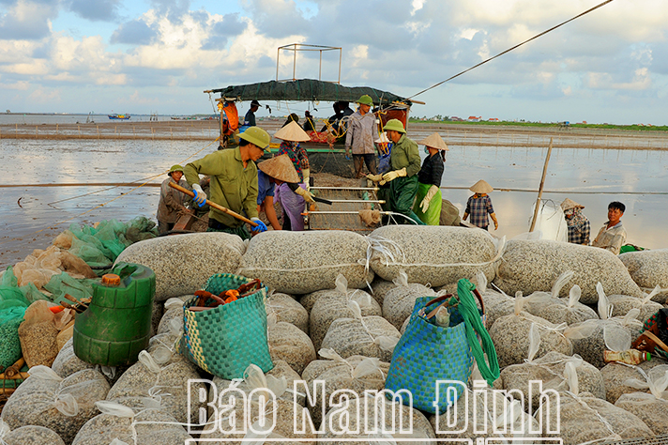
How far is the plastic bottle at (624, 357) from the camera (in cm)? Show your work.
Edges: (603, 356), (651, 356)
True size: about 25.4 cm
Apparent size = 651 - 603 = 48 px
Focal length: about 510 px
Distance = focal length * true size / apparent size = 510 * 25.4 / 48 = 269.9 cm
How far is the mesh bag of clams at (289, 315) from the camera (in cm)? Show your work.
Edges: (266, 301), (308, 319)
True size: about 29.5 cm
Apparent size = sqrt((308 - 266)^2 + (319 - 301)^2) = 46 px
Distance = focal length * true size / apparent size = 510 * 29.5 / 46 = 327.1 cm
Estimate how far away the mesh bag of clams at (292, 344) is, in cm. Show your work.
Edges: (294, 325), (294, 370)
True size: about 24.4 cm
Apparent size = 370 - 325 = 45 px
Distance = focal length * true size / apparent size = 510 * 24.4 / 45 = 276.5 cm
